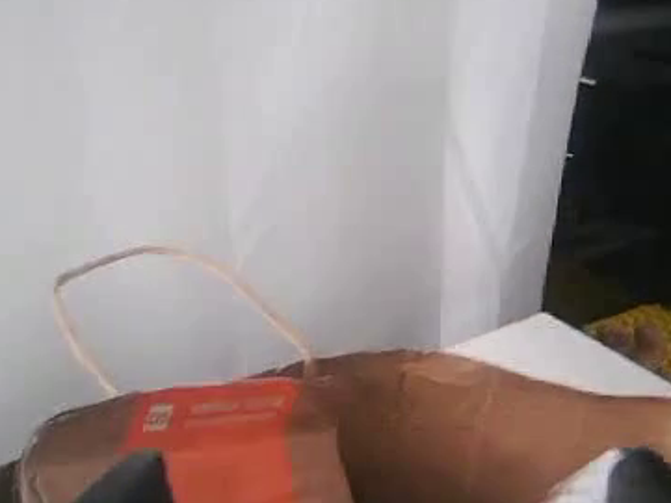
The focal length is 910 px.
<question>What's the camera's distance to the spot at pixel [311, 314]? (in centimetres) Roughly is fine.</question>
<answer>78 centimeters</answer>
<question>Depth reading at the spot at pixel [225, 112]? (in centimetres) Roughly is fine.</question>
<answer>65 centimeters</answer>
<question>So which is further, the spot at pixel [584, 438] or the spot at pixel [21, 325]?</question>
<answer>The spot at pixel [21, 325]</answer>
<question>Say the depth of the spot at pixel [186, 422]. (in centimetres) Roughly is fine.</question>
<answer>30 centimeters</answer>
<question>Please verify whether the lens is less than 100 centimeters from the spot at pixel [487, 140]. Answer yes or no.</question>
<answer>Yes</answer>
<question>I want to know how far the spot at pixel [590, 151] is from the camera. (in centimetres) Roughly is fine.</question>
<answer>231 centimeters</answer>
